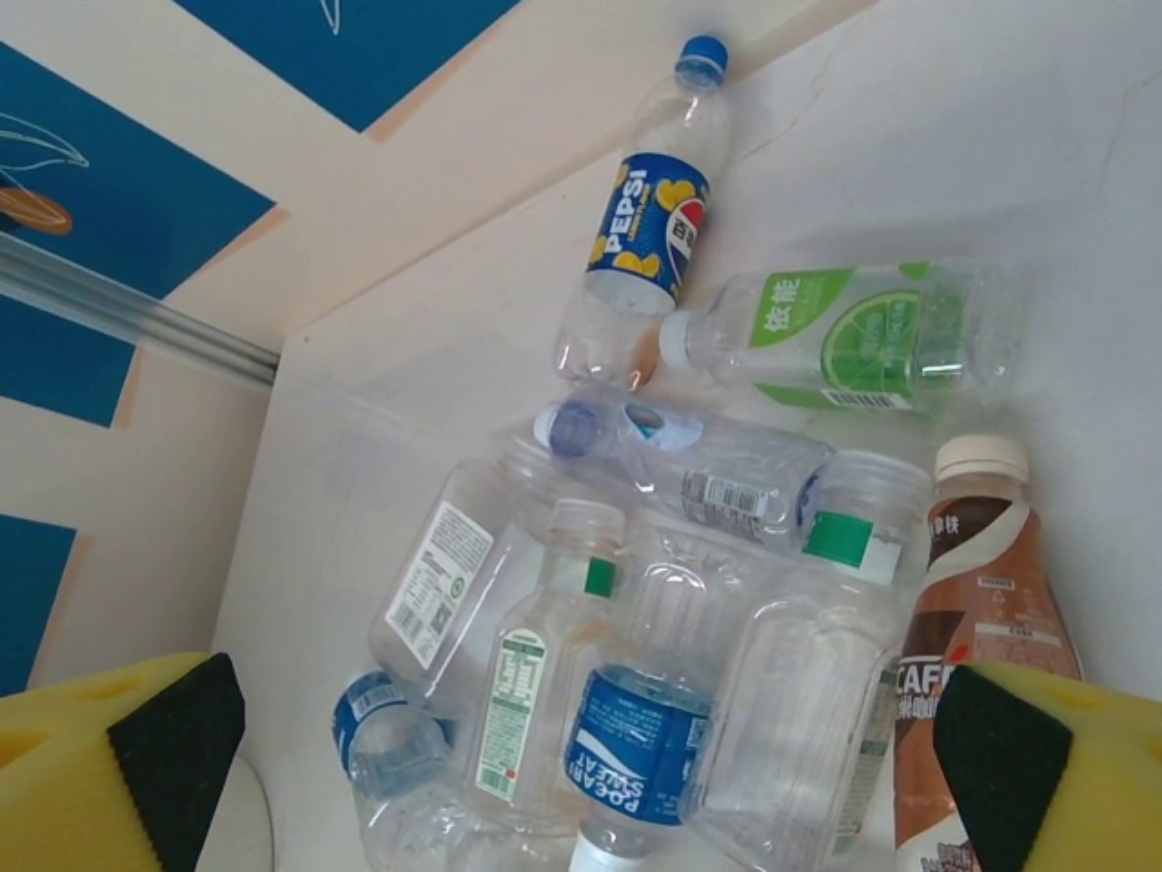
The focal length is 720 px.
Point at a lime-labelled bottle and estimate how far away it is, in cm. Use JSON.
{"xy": [905, 336], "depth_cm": 27.9}
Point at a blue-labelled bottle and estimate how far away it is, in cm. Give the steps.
Pixel: (672, 168)
Endpoints: (610, 196), (700, 229)
Size in pixels = √((700 - 610)² + (229 - 196)²) = 96 px
True size ≈ 5.6 cm
Distance = focal length × true size / size in pixels = 720 × 5.6 / 96 = 42.0 cm
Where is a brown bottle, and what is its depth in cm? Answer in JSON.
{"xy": [986, 607], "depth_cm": 23.7}
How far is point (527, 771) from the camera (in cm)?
33.1
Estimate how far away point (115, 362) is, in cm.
75.2
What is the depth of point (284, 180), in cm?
58.9
